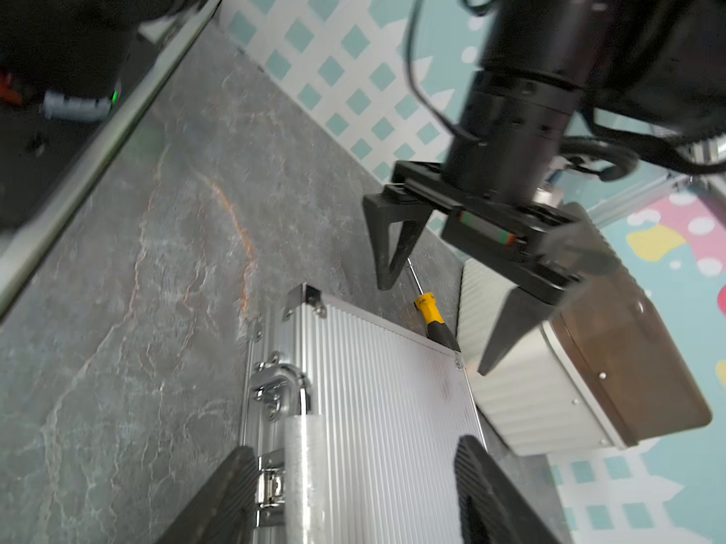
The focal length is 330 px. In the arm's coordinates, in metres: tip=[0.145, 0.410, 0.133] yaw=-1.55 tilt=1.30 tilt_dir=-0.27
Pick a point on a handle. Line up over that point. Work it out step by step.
Handle: pixel (303, 482)
Spot straight below the gripper: (170, 518)
Error right in the picture: about 0.026 m
Error up in the picture: about 0.008 m
Picture right, in the arm's axes = (cos(yaw), sin(yaw)) = (cos(-1.55), sin(-1.55)) = (0.021, -1.000)
Picture up, in the arm's axes = (-sin(yaw), cos(yaw)) = (1.000, 0.021)
Move = error right * picture right + error up * picture up = 0.026 * (0.021, -1.000) + 0.008 * (1.000, 0.021) = (0.009, -0.026) m
New position = tip + move = (0.145, 0.410) + (0.009, -0.026) = (0.154, 0.384) m
Length of the move = sqrt(0.009^2 + (-0.026)^2) = 0.028 m
Lined up before moving (within 0.02 m)? 0.028 >= 0.02, so no
